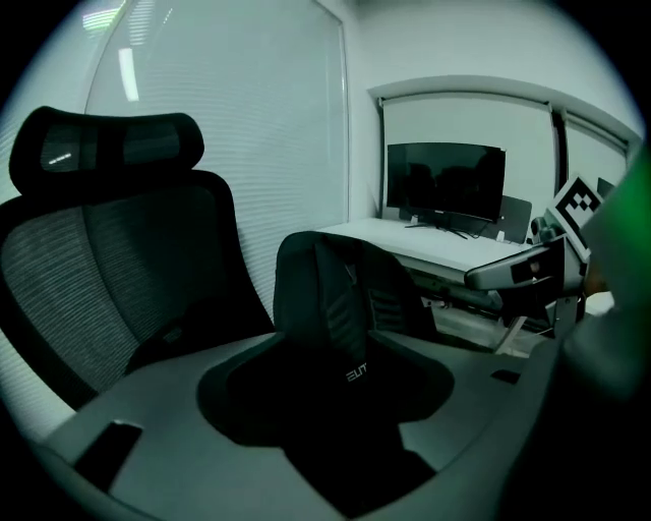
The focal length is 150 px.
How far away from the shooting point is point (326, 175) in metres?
0.783

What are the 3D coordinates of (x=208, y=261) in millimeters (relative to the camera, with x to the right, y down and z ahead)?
(-294, 3, 332)

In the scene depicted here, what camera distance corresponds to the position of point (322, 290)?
26.0 cm

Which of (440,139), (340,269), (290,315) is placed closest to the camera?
(290,315)

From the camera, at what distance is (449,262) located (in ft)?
1.347

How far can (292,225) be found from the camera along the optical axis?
70.6cm

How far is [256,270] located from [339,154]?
0.800m

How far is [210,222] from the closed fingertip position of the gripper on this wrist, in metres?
0.404

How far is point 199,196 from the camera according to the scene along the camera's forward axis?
30.0 cm

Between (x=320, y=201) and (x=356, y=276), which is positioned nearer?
(x=356, y=276)

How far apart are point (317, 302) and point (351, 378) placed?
0.143 meters

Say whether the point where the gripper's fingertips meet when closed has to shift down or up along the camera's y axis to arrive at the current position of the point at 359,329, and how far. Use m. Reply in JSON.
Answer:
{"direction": "down", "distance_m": 0.072}

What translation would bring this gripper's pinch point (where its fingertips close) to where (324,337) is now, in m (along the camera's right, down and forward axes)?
(-0.009, 0.071, 0.120)

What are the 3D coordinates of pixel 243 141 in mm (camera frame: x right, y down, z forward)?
(-296, -427, 437)

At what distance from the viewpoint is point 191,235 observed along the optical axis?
295 mm

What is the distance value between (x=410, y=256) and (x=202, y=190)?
65.4 cm

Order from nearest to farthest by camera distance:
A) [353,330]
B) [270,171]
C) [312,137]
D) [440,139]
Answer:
[353,330]
[270,171]
[312,137]
[440,139]

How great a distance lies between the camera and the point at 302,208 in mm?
725

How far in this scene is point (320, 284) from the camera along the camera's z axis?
0.865ft

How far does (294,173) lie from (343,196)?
395 millimetres

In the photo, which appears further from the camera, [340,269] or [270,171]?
[270,171]

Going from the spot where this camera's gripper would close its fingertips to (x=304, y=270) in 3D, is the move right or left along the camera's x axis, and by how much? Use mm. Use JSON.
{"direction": "left", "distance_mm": 44}

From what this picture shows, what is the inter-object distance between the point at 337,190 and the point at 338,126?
400mm

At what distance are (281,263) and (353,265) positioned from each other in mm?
152

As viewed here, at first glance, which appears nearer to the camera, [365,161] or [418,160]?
[418,160]

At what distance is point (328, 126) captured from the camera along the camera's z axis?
27.34 inches

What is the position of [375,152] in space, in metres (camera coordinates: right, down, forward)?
(0.411, -0.881, 1.074)
